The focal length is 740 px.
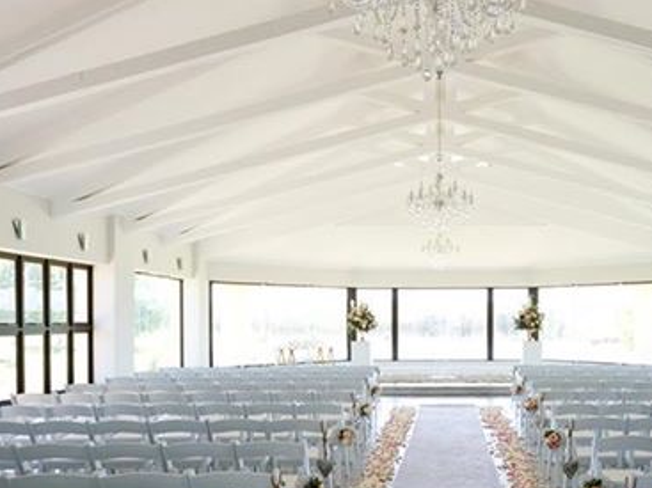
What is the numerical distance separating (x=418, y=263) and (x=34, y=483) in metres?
15.2

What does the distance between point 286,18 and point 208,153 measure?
4.87m

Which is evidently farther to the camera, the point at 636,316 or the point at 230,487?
the point at 636,316

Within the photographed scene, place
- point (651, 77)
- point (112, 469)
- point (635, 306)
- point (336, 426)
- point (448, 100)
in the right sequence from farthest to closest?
point (635, 306) → point (448, 100) → point (651, 77) → point (336, 426) → point (112, 469)

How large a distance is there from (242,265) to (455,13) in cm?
1379

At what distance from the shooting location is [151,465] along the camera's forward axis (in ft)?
17.9

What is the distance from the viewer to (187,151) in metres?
10.9

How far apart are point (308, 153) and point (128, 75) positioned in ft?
14.2

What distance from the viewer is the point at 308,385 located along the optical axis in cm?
923

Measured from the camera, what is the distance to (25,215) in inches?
415

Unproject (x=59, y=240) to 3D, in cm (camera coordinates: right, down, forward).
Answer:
(-379, -1, 1150)

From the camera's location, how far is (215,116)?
9050 mm

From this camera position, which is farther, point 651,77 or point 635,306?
point 635,306

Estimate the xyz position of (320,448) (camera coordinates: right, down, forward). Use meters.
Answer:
(-0.04, 1.63, 5.86)

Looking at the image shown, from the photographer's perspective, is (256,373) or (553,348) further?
(553,348)

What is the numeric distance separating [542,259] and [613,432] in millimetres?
12315

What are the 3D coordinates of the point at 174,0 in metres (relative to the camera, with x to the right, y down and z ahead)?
(-1.22, -2.01, 6.67)

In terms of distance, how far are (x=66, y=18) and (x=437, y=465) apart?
17.5ft

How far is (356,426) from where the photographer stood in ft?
25.6

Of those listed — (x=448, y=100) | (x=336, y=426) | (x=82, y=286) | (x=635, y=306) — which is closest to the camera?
(x=336, y=426)

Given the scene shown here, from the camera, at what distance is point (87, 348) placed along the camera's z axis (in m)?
12.8

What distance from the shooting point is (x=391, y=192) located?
51.9ft

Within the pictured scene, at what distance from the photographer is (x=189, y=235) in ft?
50.0
